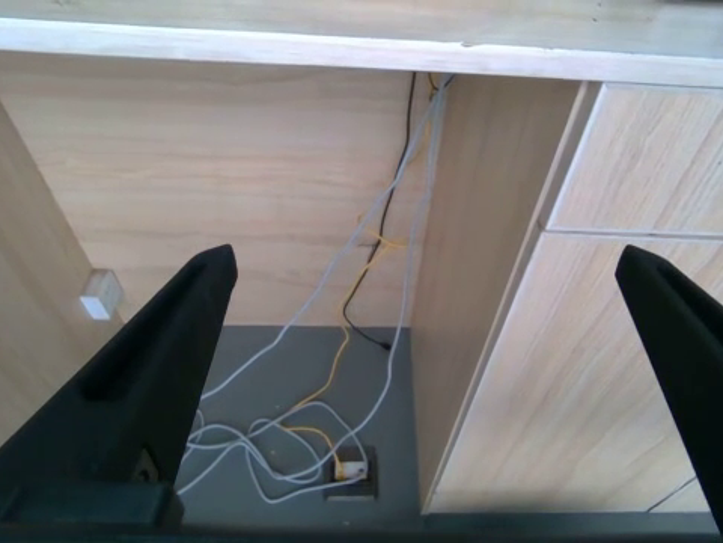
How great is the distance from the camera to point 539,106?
1.310 ft

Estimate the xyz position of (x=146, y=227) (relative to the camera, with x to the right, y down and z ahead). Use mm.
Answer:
(-451, -93, 1099)

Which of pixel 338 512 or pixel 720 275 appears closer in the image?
pixel 720 275

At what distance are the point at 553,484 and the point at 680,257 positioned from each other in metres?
0.561

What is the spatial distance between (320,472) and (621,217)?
89.9 cm

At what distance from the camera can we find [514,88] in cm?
46.8

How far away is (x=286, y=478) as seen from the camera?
1085 mm

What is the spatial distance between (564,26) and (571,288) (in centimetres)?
23.4

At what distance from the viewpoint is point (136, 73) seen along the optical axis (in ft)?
2.809

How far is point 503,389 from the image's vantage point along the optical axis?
60.0cm

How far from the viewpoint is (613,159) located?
1.157ft

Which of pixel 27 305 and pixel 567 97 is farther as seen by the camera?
pixel 27 305

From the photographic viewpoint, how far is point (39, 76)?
869mm

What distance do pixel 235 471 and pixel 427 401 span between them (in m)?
0.455

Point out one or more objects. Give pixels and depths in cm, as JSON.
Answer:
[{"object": "cupboard", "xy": [214, 180], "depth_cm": 100.5}]

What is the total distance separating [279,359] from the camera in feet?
4.137

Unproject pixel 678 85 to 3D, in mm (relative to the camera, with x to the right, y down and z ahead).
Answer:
(203, -119, 311)

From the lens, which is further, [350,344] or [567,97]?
[350,344]
